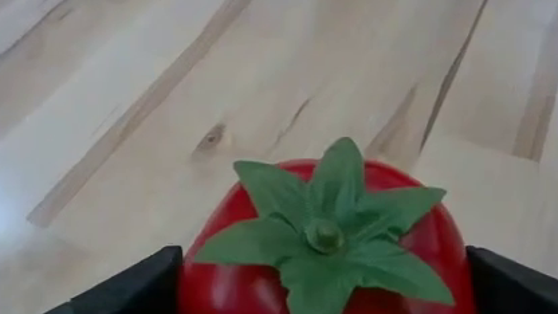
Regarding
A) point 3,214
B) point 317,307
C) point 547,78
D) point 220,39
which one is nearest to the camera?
point 317,307

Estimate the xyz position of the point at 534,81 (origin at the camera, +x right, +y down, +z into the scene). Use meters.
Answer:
(0.117, -0.034, 0.198)

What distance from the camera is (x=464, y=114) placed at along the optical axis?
0.619 ft

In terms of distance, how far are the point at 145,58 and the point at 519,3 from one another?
201 mm

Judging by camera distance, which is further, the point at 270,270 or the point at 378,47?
the point at 378,47

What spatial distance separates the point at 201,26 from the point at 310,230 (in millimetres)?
189

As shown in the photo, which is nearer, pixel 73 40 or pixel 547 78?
pixel 547 78

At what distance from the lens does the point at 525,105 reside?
0.190m

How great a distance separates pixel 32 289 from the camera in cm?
15.3

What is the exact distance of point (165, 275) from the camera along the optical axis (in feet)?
0.296

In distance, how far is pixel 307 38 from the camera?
230 mm

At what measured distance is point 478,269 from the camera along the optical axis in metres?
0.095

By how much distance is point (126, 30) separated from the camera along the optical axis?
24.9cm

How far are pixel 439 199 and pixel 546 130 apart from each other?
0.119 metres

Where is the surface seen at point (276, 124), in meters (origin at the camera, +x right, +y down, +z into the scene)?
(-0.001, -0.014, 0.194)

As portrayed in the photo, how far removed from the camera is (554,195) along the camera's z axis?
0.526 ft

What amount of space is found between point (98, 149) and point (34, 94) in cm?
5.8

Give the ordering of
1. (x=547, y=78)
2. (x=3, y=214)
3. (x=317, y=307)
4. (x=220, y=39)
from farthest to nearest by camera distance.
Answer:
(x=220, y=39) → (x=547, y=78) → (x=3, y=214) → (x=317, y=307)

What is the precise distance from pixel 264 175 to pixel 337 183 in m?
0.016

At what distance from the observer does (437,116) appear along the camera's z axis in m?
0.189

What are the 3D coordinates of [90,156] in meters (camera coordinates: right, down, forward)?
(-0.082, 0.000, 0.191)

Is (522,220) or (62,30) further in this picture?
(62,30)

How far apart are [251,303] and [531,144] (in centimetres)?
15.0
